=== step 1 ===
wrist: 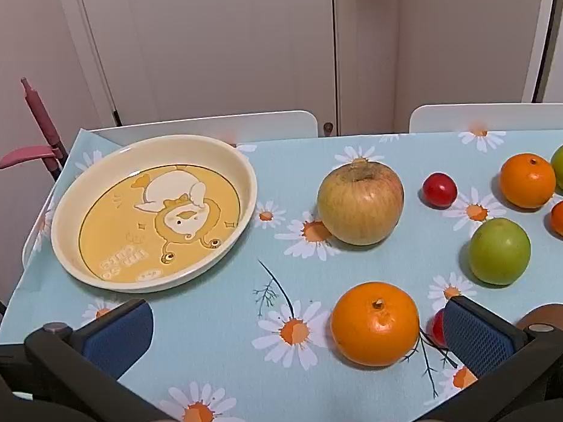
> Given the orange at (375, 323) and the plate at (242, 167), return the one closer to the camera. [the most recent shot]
orange
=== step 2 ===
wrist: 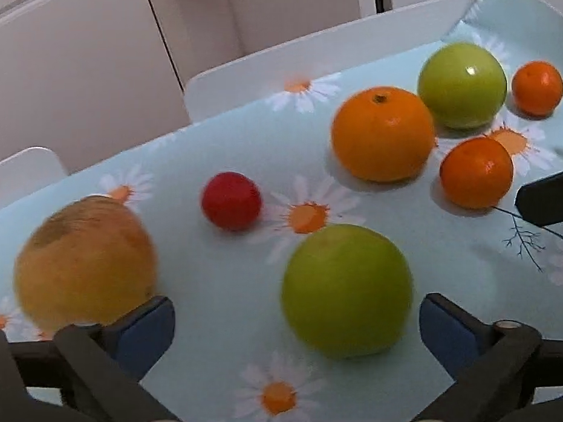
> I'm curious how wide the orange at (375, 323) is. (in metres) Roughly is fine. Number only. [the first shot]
0.06
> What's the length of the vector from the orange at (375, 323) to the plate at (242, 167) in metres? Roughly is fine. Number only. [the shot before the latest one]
0.21
